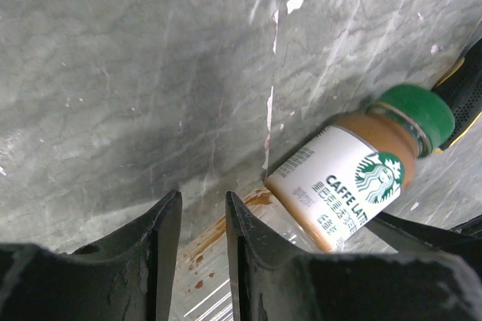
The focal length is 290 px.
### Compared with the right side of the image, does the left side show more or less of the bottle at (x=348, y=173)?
less

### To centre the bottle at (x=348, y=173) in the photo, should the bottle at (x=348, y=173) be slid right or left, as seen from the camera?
left

